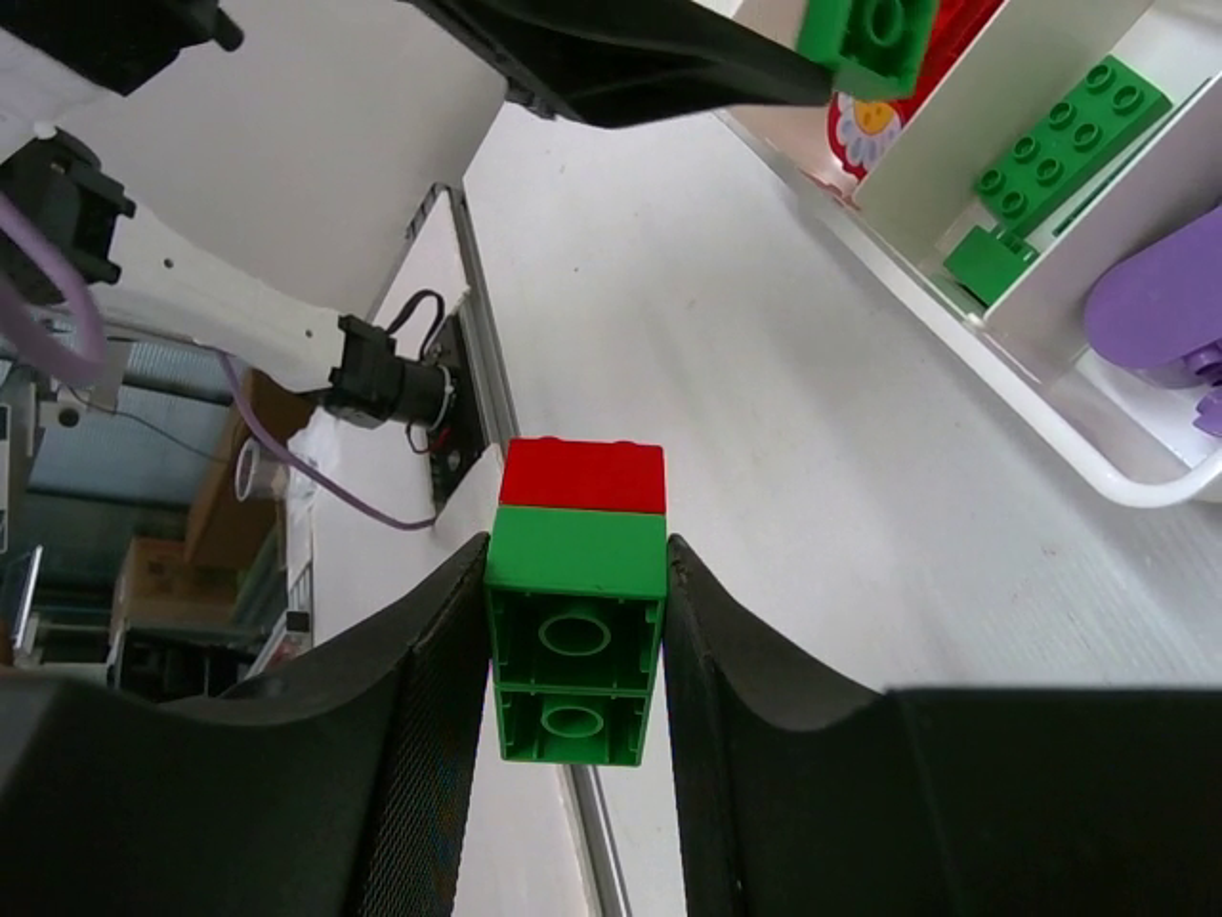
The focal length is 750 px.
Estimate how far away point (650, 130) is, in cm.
55.7
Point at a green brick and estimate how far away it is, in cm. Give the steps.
Pixel: (1114, 104)
Endpoints: (1046, 118), (1094, 173)
Size in pixels = sqrt((1094 - 1046)^2 + (173 - 118)^2) = 73 px
Actual size: about 2.9 cm
Distance = focal length * actual size / size in pixels = 750 * 2.9 / 73 = 29.8 cm
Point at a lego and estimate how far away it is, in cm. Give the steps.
Pixel: (554, 472)
Endpoints: (506, 470), (664, 479)
Size in pixels = sqrt((664 - 506)^2 + (479 - 470)^2) = 158 px
Actual size: about 3.1 cm
Distance = focal length * actual size / size in pixels = 750 * 3.1 / 158 = 14.7 cm
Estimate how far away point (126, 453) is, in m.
4.293
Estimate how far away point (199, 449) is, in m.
4.389
